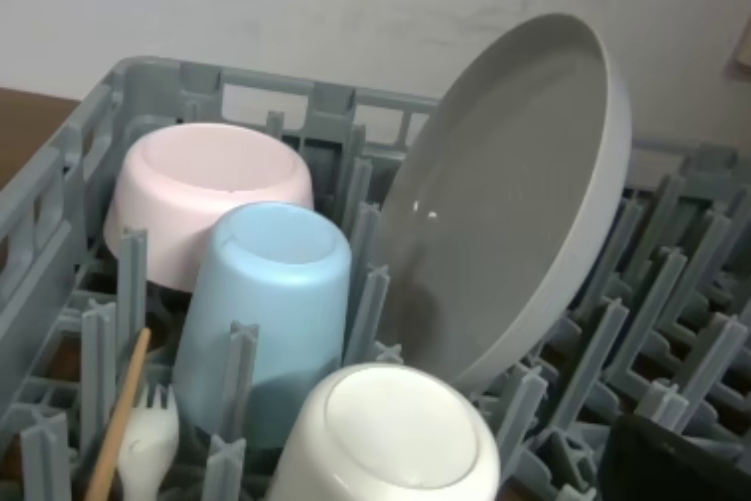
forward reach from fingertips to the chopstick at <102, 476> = 9.7 cm
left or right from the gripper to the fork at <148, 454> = left
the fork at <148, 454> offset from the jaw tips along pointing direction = 11.2 cm
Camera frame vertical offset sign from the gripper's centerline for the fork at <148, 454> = down
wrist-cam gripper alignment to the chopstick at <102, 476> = left by 6.4 cm / down by 11.2 cm
